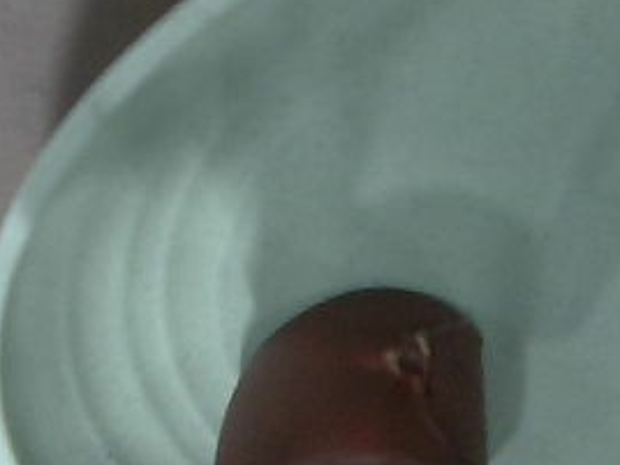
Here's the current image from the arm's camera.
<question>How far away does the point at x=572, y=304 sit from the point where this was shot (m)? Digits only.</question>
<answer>0.163</answer>
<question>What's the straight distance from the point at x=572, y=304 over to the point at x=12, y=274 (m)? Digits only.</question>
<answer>0.083</answer>
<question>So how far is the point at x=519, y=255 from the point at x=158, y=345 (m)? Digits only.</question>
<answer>0.056</answer>
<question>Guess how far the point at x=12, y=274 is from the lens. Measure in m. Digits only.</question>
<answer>0.126</answer>
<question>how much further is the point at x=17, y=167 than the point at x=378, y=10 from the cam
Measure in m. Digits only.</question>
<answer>0.027</answer>
